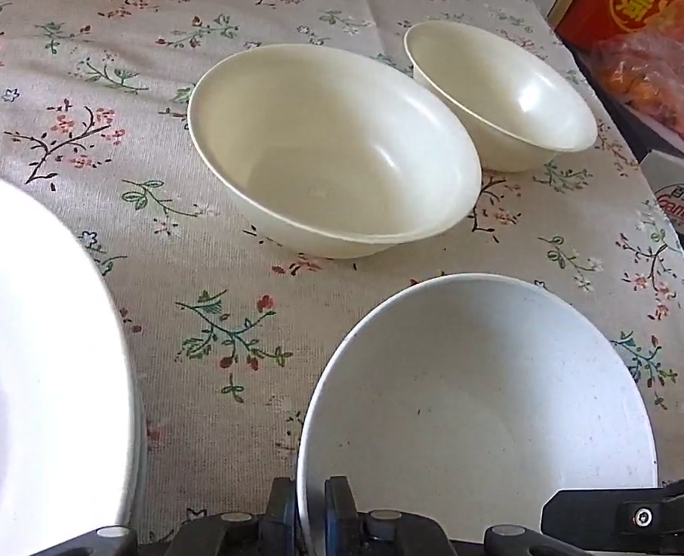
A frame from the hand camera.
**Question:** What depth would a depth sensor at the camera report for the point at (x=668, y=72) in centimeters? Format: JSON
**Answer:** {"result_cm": 57.6}

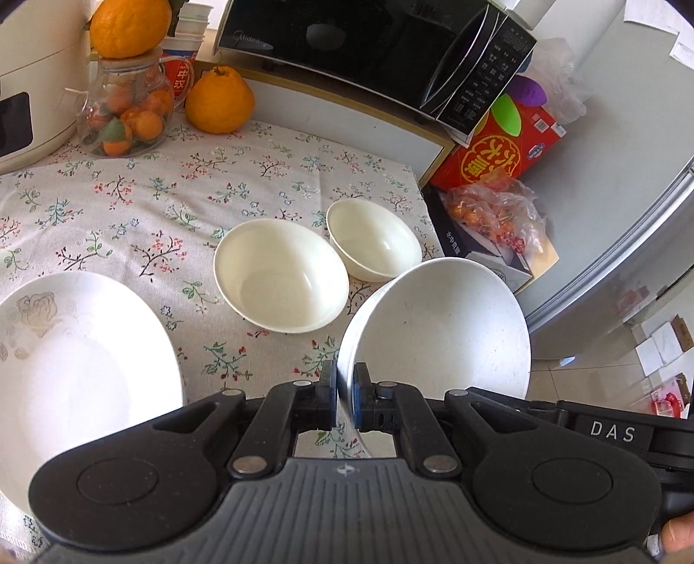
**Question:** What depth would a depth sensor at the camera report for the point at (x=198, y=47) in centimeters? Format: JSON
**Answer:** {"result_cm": 32.6}

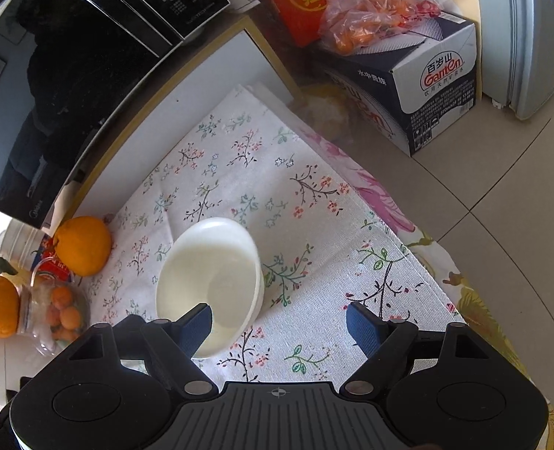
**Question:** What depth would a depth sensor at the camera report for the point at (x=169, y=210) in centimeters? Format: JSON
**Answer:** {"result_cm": 33.3}

